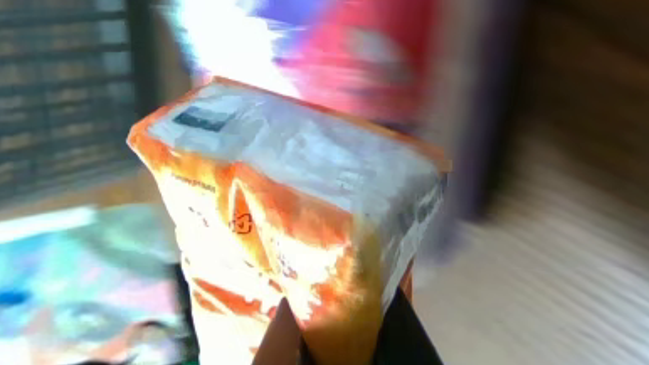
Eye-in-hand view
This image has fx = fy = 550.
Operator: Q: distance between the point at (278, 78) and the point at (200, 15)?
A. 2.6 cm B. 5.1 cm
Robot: B
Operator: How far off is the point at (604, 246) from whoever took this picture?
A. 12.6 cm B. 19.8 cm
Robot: A
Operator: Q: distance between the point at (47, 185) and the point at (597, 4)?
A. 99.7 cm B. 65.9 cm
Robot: B
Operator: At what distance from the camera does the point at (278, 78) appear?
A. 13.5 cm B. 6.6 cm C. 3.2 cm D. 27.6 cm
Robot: A
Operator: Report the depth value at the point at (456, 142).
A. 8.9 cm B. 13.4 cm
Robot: B
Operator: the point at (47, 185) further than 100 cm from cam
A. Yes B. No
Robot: B
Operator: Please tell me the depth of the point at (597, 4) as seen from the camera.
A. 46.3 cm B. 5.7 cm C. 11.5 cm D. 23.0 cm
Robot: C
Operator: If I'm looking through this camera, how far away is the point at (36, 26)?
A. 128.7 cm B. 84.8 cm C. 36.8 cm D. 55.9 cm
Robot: D
